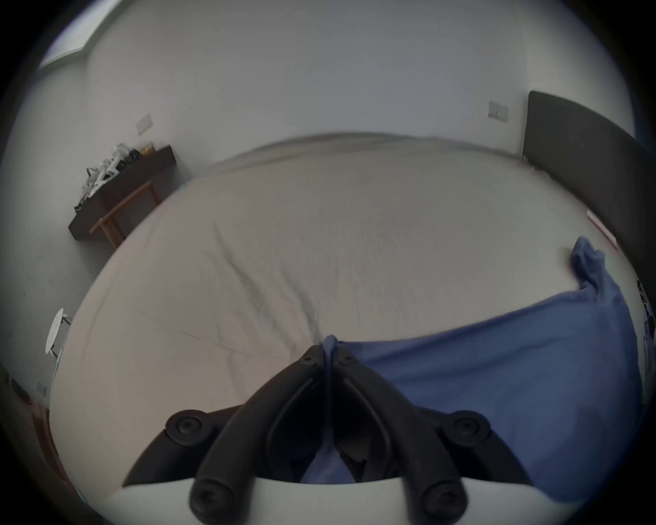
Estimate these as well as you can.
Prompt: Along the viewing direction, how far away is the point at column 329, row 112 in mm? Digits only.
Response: 773

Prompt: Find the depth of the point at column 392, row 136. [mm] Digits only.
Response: 783

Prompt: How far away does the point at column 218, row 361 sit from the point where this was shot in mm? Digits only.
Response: 159

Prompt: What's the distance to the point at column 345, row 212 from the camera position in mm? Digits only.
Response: 317

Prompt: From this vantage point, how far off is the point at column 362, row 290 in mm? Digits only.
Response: 204

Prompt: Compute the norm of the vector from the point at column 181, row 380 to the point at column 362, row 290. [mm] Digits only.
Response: 221

